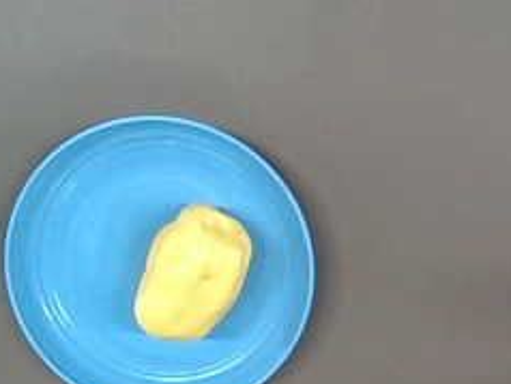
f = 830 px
Is it false that the blue plate at (91, 209) is smaller than the yellow potato in real life?

Yes.

Scanning the photo from its right edge to its left, does the centre come after or before the blue plate at (91, 209)?

Before.

After setting the jaws for the blue plate at (91, 209) and then reaching for the yellow potato, is the jaw gap too wide or too narrow?

Too wide.

